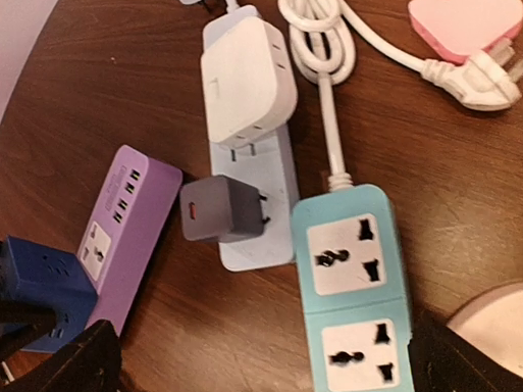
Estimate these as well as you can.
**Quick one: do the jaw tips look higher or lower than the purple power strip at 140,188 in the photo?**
lower

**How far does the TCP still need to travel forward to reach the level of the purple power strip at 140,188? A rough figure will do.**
13 centimetres

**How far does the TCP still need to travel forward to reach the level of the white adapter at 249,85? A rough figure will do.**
11 centimetres

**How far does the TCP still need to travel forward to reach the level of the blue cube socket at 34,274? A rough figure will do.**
7 centimetres

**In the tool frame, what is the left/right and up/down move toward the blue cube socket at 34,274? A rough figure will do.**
left by 14 centimetres, then down by 5 centimetres

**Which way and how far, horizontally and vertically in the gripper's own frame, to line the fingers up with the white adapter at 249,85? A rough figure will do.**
left by 1 centimetre, then up by 5 centimetres

